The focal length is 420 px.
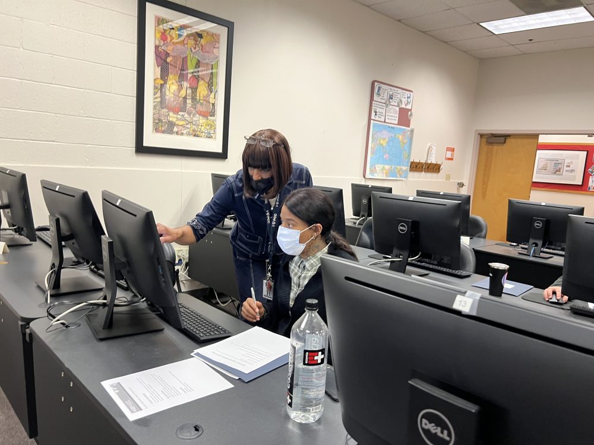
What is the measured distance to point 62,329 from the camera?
4.50 ft

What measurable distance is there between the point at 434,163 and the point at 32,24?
4977 mm

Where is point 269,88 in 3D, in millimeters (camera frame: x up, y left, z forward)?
(1220, 252, 3811)

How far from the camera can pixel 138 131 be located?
9.85 ft

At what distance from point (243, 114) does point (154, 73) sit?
2.81 ft

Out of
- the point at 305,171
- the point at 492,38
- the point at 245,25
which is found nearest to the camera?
the point at 305,171

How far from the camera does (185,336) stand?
54.4 inches

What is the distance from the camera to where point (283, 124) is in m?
4.00

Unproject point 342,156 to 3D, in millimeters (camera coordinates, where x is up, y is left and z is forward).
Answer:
(737, -506, 4656)

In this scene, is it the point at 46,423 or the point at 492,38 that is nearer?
the point at 46,423

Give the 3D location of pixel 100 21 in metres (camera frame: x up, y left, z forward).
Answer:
(1.32, 1.29, 2.75)

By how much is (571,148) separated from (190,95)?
5.90 m

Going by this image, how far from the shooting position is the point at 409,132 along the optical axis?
17.8 feet

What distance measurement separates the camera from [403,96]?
522 cm

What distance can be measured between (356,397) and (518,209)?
106 inches

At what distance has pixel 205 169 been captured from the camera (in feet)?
11.4

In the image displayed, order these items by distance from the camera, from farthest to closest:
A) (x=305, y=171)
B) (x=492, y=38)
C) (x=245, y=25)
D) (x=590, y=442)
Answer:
(x=492, y=38)
(x=245, y=25)
(x=305, y=171)
(x=590, y=442)

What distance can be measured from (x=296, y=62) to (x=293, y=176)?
2.28 metres

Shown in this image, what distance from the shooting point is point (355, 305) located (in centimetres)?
70

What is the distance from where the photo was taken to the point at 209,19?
3246 millimetres

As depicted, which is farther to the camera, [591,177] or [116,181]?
[591,177]

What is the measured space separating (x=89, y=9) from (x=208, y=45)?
2.86 feet

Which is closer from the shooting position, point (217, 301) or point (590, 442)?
point (590, 442)
